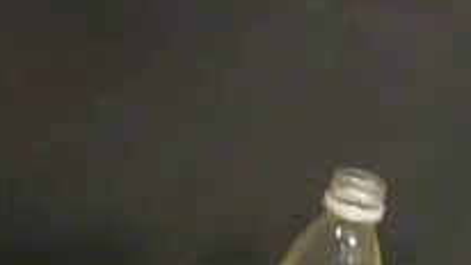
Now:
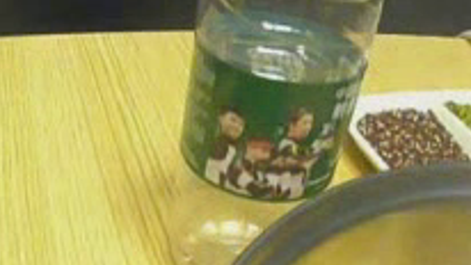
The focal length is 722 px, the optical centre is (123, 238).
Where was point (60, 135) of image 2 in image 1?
out of view
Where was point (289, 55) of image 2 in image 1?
out of view
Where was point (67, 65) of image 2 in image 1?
out of view
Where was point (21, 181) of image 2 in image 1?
out of view
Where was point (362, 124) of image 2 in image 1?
out of view
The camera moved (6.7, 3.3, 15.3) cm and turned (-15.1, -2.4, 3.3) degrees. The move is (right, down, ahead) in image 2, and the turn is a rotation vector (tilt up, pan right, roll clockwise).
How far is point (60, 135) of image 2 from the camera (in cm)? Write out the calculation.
Same point in image 1: out of view, so can't triangulate
Estimated depth ≈ 38.3 cm
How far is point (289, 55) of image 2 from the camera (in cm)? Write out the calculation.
Same point in image 1: out of view, so can't triangulate
Estimated depth ≈ 21.5 cm
